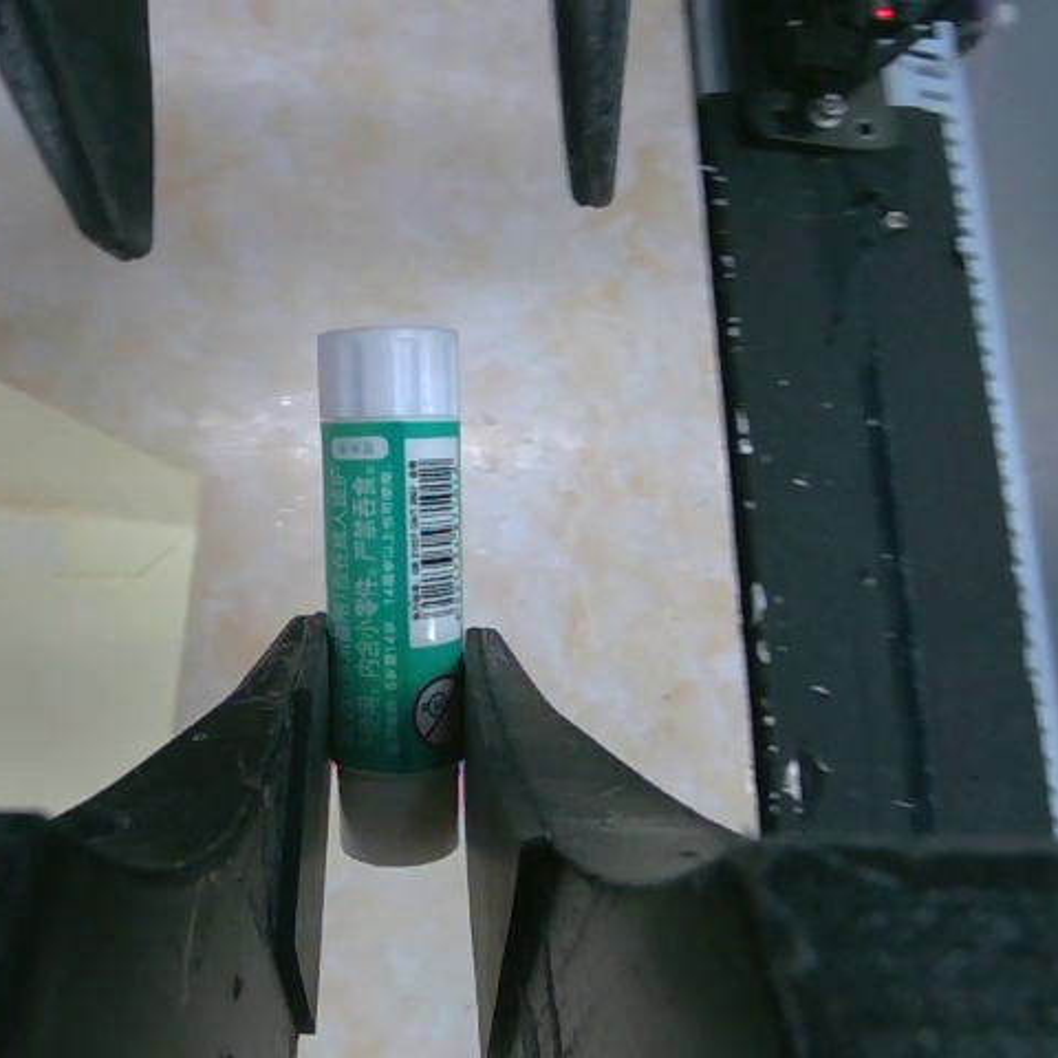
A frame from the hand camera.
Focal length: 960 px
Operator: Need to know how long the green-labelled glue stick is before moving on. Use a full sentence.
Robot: Along its longest axis, the green-labelled glue stick measures 3 inches.
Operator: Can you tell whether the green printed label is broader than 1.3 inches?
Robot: No
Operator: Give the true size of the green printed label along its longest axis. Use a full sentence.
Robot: In real life, the green printed label is about 2 inches long.
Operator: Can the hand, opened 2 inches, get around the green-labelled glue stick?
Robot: Yes
